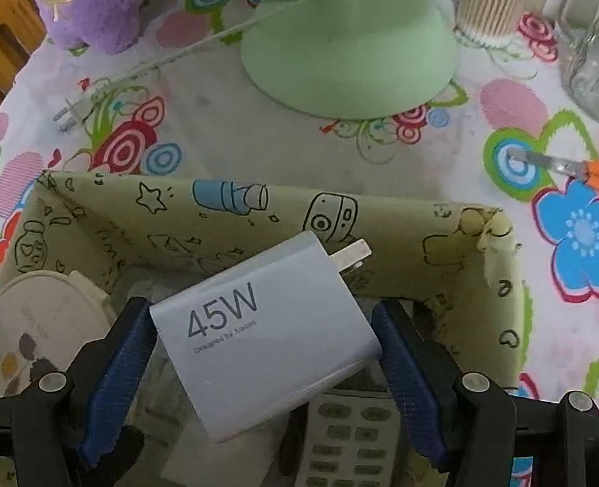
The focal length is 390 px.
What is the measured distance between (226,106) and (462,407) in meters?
0.250

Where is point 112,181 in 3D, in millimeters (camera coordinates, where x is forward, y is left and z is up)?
(135, 72, 23)

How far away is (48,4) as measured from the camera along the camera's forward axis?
0.820 ft

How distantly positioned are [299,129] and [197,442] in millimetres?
199

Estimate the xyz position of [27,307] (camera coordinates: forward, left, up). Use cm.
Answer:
(11.1, 9.5, -2.5)

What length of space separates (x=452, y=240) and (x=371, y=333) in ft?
0.136

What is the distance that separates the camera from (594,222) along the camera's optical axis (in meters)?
0.208

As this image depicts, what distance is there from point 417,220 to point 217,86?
0.708ft

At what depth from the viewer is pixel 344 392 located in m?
0.167

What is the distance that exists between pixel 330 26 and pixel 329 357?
0.778ft

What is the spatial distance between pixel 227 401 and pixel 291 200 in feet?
0.213

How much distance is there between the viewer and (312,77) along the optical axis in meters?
0.251

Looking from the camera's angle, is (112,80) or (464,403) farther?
(112,80)

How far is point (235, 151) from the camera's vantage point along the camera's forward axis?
0.825 feet

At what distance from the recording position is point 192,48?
11.46 inches

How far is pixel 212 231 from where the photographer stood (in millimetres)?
146

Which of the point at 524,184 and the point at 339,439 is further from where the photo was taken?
the point at 524,184

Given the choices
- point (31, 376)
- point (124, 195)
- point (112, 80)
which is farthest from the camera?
point (112, 80)

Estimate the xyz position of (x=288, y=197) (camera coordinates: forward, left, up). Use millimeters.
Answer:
(124, 3, 15)

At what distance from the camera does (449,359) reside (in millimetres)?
91

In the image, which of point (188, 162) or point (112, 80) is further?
point (112, 80)

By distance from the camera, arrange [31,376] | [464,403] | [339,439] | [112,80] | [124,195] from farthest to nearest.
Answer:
1. [112,80]
2. [339,439]
3. [124,195]
4. [31,376]
5. [464,403]

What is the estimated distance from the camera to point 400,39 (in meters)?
0.247
